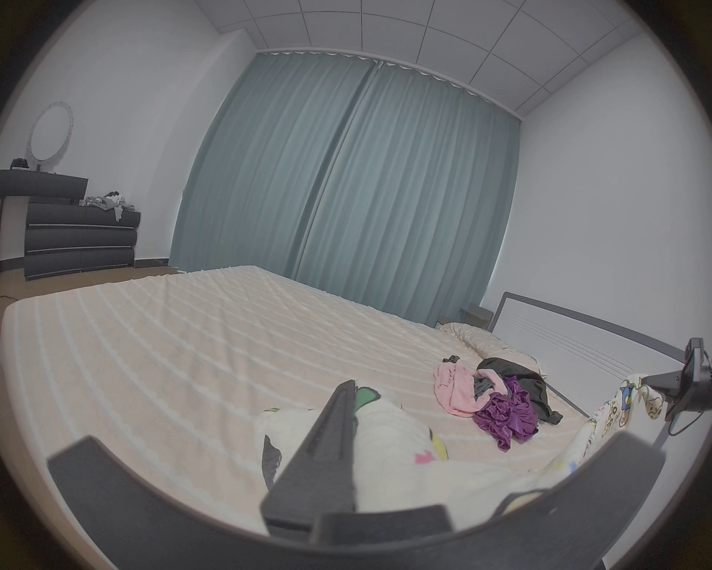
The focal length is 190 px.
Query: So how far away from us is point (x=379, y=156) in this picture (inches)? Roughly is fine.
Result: Approximately 58 in
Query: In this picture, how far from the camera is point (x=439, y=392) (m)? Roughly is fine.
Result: Approximately 0.50 m
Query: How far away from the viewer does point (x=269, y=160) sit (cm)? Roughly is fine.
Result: Approximately 150 cm
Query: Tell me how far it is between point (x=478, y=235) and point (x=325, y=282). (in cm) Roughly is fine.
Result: Approximately 148 cm
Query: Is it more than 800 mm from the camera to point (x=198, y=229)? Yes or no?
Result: Yes
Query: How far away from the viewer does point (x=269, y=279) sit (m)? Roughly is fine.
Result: Approximately 1.15 m
